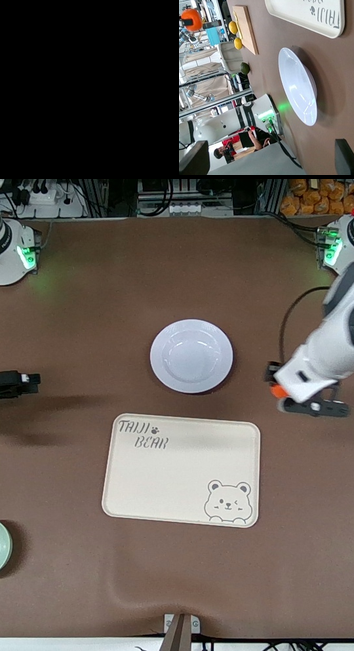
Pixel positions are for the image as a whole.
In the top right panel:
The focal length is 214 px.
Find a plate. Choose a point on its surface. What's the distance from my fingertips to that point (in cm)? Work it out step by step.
Where the fingertips would meet: at (272, 142), depth ≈ 16.4 cm
Plate: at (298, 86), depth ≈ 62.8 cm
Forward = object depth − fingertip depth = 62.8 − 16.4 = 46.4 cm
Right of the fingertips ≈ 4.5 cm
Down from the fingertips ≈ 0.5 cm
Straight-line distance = √(forward² + right² + down²) = √(46.4² + 4.5² + 0.5²) = 46.6 cm
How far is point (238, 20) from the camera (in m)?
1.201
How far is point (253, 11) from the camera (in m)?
0.902
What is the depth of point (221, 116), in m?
1.014
